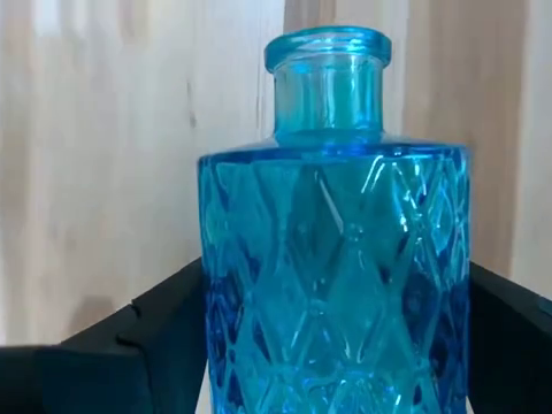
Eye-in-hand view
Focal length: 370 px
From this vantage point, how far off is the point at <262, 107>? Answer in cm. I'd estimate 13.3 centimeters.
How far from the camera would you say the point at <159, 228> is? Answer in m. Looks like 0.135 meters.
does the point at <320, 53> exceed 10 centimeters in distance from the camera No
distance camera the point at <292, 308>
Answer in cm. I'd say 7.2 centimeters.
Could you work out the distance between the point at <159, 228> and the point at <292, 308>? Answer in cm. ~7.8 centimeters
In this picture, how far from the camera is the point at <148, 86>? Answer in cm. Close to 13.3 centimeters.
